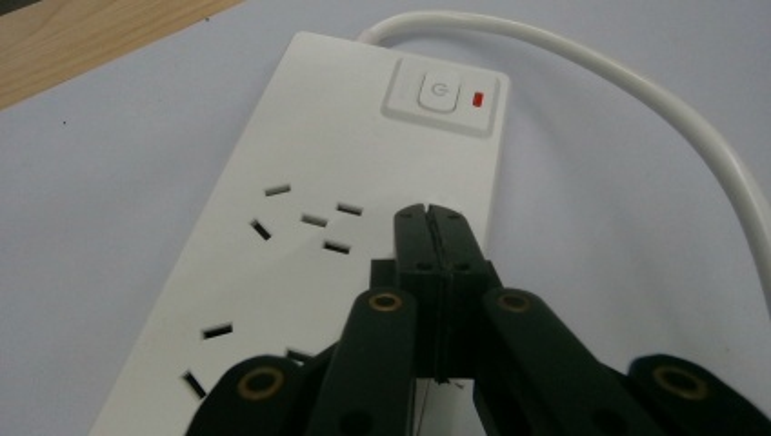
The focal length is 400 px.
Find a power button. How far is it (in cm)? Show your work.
Position in the image: (437, 99)
Endpoints: (420, 91), (459, 91)
Size in the image = 459 - 420 = 39 px
Real size: about 1.3 cm
Distance = focal length * real size / size in the image = 400 * 1.3 / 39 = 13.3 cm
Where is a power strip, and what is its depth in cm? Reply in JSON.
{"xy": [370, 140], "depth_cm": 13.0}
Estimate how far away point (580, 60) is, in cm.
14.9
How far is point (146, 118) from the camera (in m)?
0.162
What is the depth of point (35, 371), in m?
0.121
